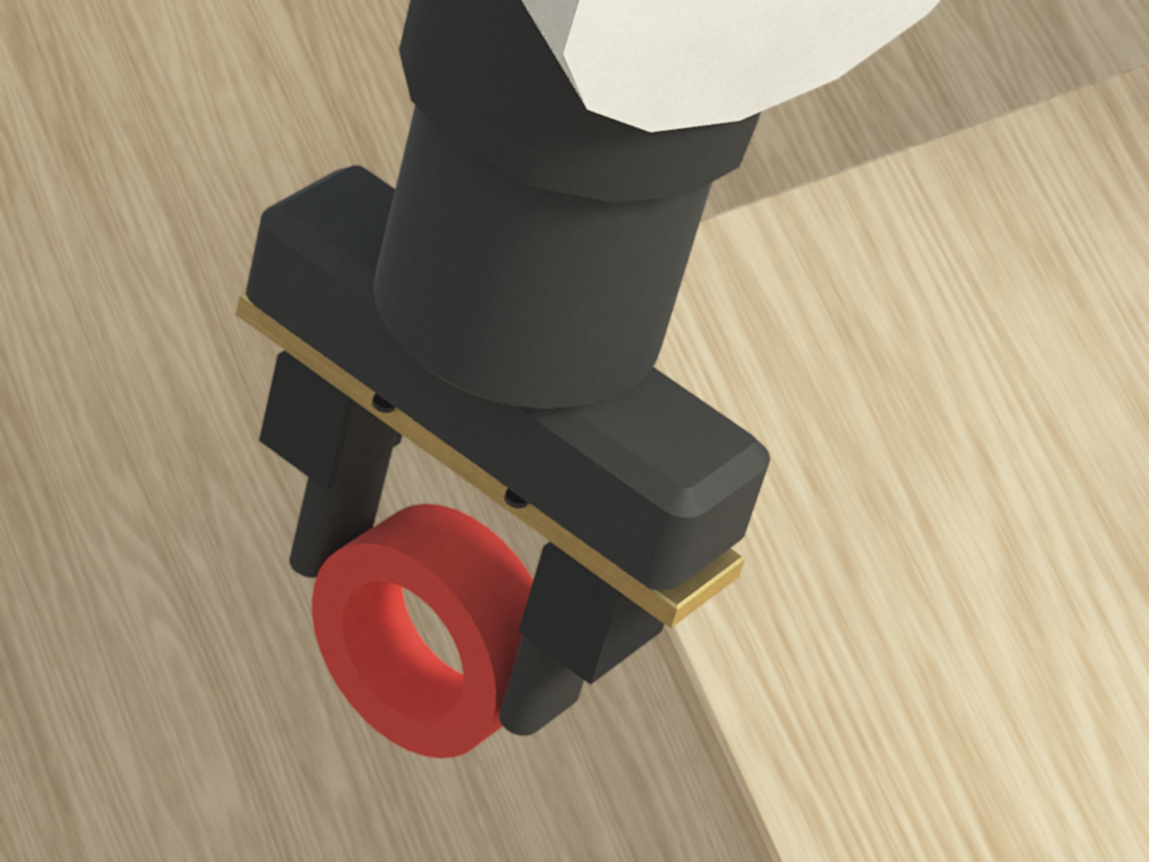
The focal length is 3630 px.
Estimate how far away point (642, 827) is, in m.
1.878
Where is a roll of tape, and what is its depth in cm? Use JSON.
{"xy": [389, 643], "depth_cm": 75.5}
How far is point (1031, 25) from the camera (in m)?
2.113
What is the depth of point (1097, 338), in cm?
109.4
